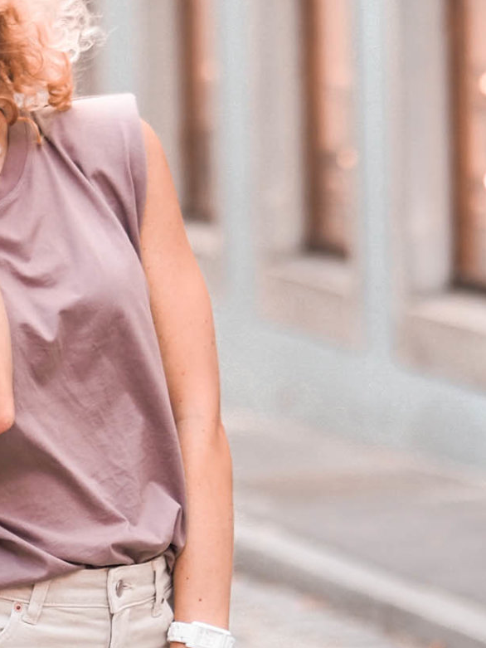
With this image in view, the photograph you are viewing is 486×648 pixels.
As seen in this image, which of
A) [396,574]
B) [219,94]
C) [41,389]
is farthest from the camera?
[219,94]

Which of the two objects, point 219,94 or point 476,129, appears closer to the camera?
point 476,129

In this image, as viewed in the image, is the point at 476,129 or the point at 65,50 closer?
the point at 65,50

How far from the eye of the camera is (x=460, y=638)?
26.1ft

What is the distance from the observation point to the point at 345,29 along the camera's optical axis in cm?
1287

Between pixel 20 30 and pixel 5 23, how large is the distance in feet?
0.06

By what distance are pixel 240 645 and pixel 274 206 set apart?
569 cm

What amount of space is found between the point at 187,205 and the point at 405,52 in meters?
3.79

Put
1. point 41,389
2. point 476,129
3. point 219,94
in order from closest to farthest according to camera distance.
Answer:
point 41,389 → point 476,129 → point 219,94

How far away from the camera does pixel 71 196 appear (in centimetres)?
308

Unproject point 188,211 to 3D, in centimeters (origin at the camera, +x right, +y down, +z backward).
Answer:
(-30, -62, -1543)

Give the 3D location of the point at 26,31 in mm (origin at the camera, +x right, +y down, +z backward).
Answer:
(-242, -327, -3126)

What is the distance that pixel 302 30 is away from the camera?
13438 millimetres

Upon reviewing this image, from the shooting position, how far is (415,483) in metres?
10.9

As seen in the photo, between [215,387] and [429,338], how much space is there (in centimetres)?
860

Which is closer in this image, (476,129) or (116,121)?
(116,121)

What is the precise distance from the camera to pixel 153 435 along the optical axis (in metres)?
3.06

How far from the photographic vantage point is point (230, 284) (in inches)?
556

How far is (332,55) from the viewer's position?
13161mm

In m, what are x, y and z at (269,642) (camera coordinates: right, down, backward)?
(0.08, 0.93, -8.21)

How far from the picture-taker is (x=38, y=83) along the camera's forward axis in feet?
10.3

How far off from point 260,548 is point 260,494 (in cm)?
126

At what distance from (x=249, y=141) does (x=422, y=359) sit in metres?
2.24
